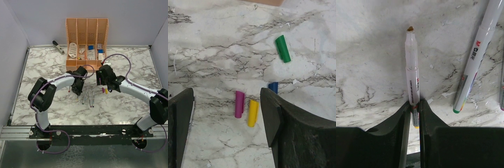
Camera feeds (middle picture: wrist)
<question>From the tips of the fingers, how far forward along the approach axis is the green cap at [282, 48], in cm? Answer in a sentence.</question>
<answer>Ignoring sideways offset, the green cap at [282, 48] is ahead of the fingertips along the gripper's axis by 9.8 cm.</answer>
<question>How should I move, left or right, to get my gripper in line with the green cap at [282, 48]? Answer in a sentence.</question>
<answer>In the photo, the green cap at [282, 48] is found to the right of the gripper.</answer>
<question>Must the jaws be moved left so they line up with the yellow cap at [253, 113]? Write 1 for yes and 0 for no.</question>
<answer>0</answer>
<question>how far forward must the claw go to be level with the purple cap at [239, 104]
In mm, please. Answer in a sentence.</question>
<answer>The axial distance from the jaws to the purple cap at [239, 104] is 36 mm.</answer>
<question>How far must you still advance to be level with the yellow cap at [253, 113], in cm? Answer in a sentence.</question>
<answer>In the pointing direction, the distance still to close between the jaws and the yellow cap at [253, 113] is 2.6 cm.</answer>
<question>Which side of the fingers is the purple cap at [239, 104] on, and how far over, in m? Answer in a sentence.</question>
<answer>The left/right gap between the gripper fingers and the purple cap at [239, 104] measures 0.015 m right.</answer>
